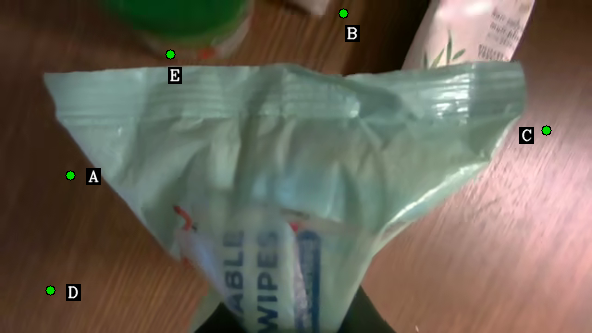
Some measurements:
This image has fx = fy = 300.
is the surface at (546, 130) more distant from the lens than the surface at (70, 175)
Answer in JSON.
{"result": true}
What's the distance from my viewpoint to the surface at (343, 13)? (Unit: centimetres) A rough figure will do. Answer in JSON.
{"result_cm": 19}
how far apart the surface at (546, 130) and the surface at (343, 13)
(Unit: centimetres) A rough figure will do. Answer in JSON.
{"result_cm": 18}
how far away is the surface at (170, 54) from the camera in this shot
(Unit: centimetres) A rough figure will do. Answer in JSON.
{"result_cm": 17}
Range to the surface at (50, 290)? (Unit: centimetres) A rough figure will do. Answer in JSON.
{"result_cm": 18}
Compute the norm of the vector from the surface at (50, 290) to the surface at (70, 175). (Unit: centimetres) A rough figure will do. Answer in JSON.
{"result_cm": 7}
